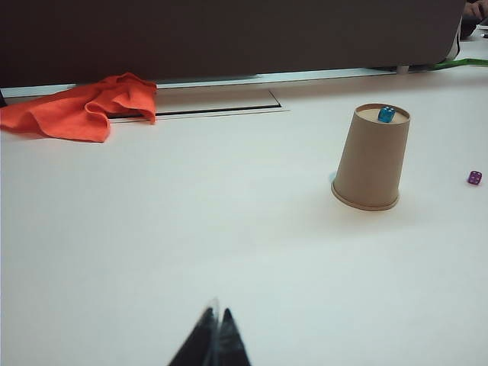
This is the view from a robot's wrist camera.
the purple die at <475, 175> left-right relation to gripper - right
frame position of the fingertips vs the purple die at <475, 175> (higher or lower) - lower
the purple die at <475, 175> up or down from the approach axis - down
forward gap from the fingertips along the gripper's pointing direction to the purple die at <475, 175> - 0.294m
